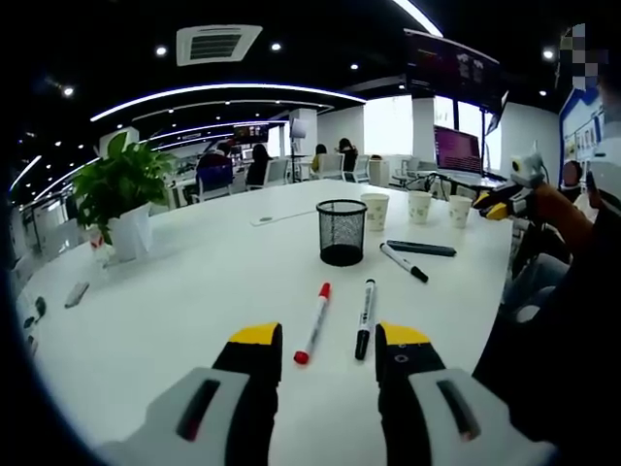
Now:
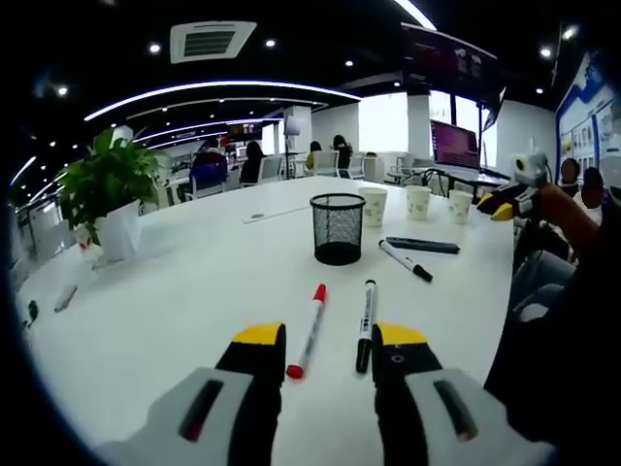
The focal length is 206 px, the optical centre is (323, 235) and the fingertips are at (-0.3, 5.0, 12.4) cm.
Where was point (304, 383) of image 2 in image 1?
[309, 368]
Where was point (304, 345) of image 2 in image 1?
[309, 335]
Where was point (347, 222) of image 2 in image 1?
[351, 227]
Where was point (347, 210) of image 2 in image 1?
[350, 215]
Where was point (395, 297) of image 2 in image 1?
[393, 296]
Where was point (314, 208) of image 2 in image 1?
[320, 213]
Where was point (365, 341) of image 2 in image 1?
[364, 332]
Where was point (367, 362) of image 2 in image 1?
[365, 352]
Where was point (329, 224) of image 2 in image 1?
[333, 228]
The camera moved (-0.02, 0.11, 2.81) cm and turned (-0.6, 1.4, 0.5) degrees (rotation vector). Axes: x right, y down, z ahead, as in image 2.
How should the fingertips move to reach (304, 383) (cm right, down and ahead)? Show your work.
Same point in image 1: (309, 368)
Lens distortion: too large to triangulate
Depth by eye: about 14.5 cm
Right of the camera: about -1.7 cm
Down from the camera: about 12.9 cm
From the fingertips = (right, down, depth) - fingertips = (-1.7, 12.9, 14.5) - (-0.3, 5.0, 12.4) = (-1.4, 7.9, 2.1) cm
Would closing now pinch that exact spot? no
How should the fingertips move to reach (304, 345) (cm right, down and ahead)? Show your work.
Same point in image 1: (309, 335)
Lens distortion: too large to triangulate
Depth by eye: about 18.0 cm
Right of the camera: about -1.9 cm
Down from the camera: about 10.7 cm
From the fingertips = (right, down, depth) - fingertips = (-1.9, 10.7, 18.0) - (-0.3, 5.0, 12.4) = (-1.6, 5.7, 5.6) cm
Would closing now pinch that exact spot? no
